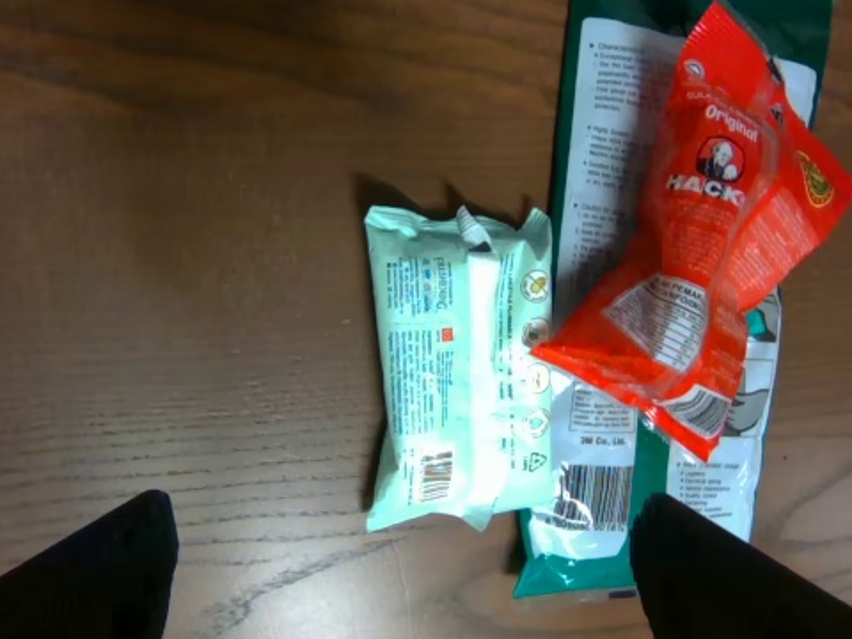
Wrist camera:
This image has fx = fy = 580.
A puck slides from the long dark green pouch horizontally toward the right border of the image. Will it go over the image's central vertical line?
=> No
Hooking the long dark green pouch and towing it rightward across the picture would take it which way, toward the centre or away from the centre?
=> Away from the centre
